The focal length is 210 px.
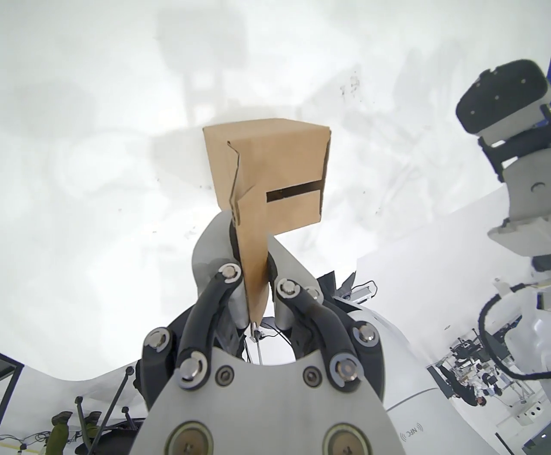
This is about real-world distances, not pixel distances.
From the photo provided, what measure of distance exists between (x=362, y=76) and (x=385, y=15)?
5.6 cm

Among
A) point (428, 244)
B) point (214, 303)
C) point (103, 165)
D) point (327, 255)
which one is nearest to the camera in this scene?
point (214, 303)

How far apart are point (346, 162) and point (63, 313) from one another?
418 mm

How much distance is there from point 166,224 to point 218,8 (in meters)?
0.202

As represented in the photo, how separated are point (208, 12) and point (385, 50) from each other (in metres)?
0.179

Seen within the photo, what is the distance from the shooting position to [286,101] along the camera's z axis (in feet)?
0.663

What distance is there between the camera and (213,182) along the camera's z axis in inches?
8.47

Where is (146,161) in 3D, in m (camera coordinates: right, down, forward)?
(-0.117, -0.068, 0.193)

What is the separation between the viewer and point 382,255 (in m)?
1.654

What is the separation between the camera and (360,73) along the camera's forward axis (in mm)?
207

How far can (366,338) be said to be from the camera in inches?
2.81

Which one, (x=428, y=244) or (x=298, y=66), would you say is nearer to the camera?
(x=298, y=66)

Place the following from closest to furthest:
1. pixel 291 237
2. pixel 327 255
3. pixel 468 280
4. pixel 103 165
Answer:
1. pixel 103 165
2. pixel 291 237
3. pixel 327 255
4. pixel 468 280

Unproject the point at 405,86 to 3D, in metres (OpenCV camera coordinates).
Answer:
(0.160, -0.172, 0.229)

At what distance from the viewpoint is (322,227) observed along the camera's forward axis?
31.4 centimetres

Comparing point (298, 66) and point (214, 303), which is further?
point (298, 66)

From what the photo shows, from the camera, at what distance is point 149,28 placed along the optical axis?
0.464ft

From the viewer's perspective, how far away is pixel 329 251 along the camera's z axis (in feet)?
1.146

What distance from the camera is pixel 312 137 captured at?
0.138m

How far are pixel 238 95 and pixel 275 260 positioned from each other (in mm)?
167

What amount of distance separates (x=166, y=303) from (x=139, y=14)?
31.7 centimetres

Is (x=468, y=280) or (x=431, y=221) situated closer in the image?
(x=431, y=221)

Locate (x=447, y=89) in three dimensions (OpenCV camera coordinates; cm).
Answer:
(23.1, -18.6, 24.5)
